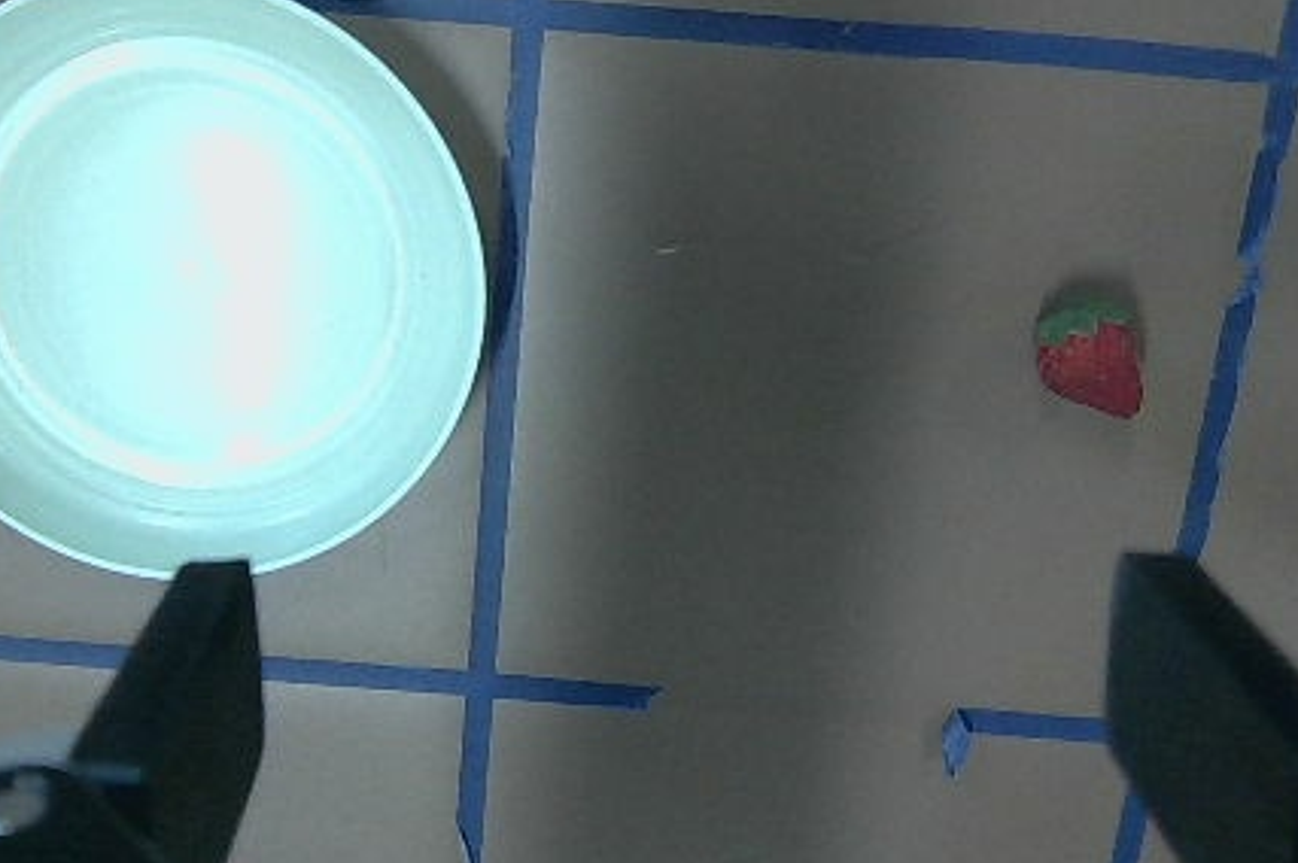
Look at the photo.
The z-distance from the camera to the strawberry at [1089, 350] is 43.7 cm.
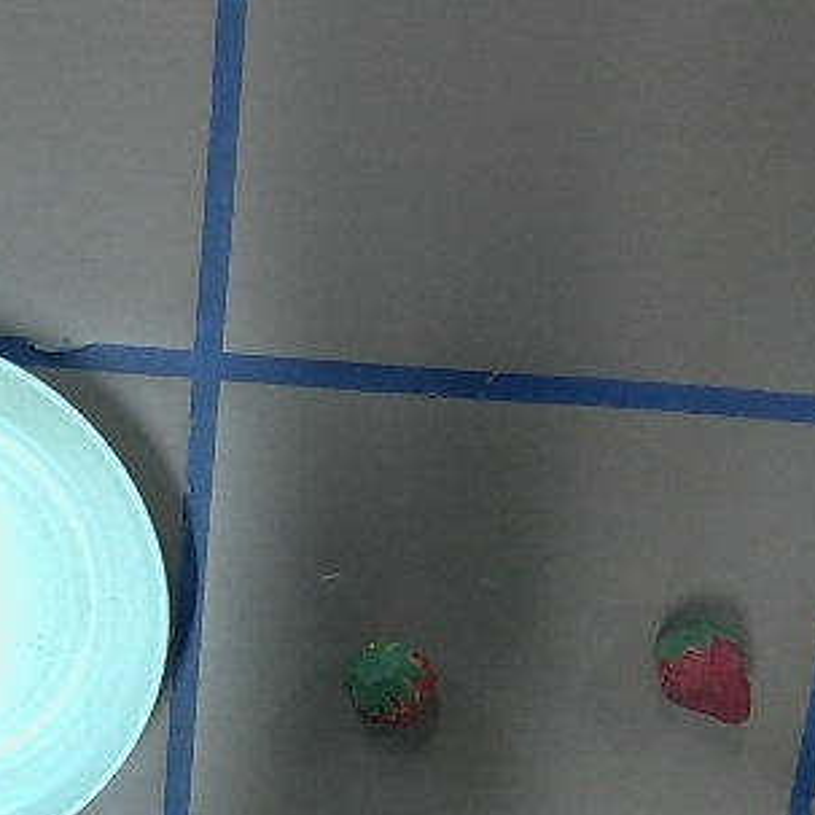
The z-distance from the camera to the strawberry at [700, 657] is 43.6 cm.
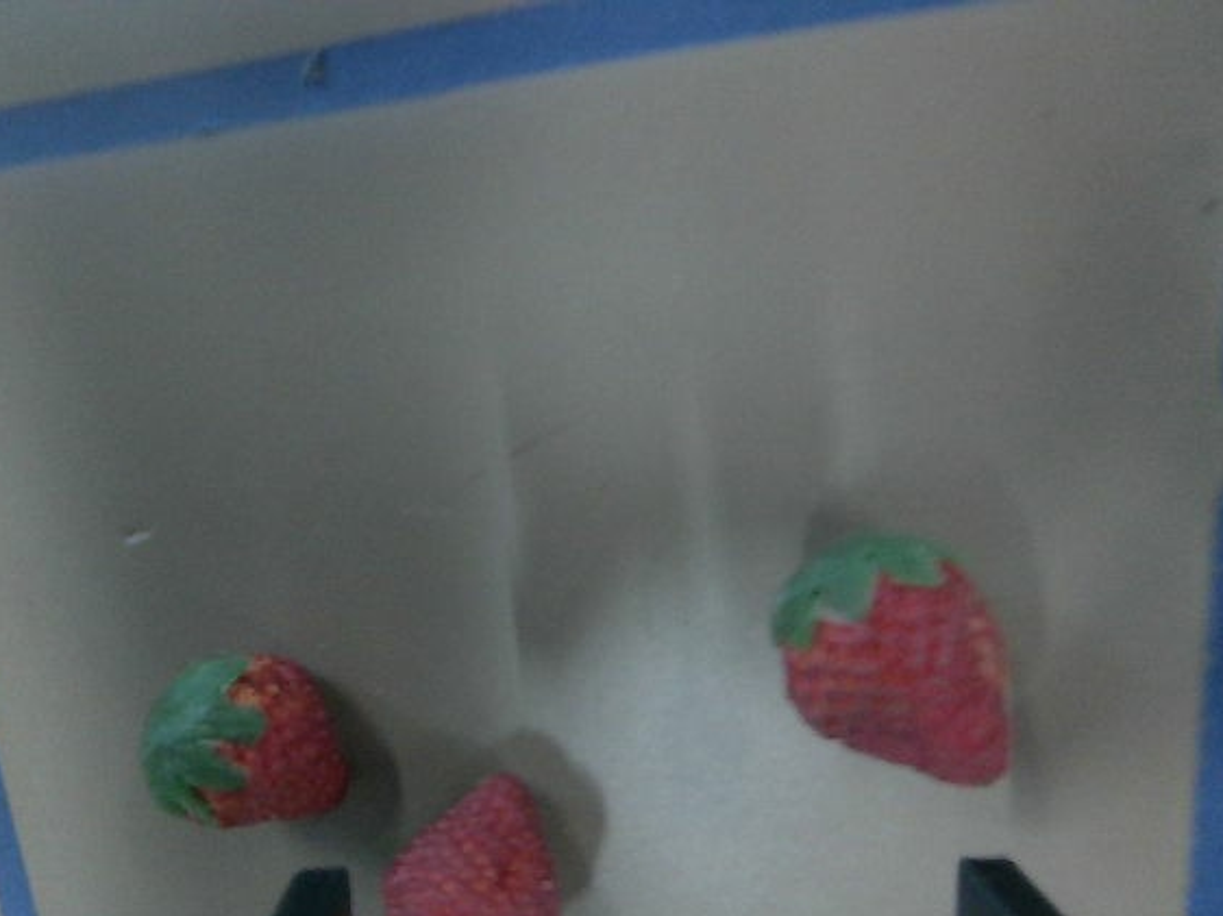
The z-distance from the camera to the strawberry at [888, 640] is 13.6 cm.
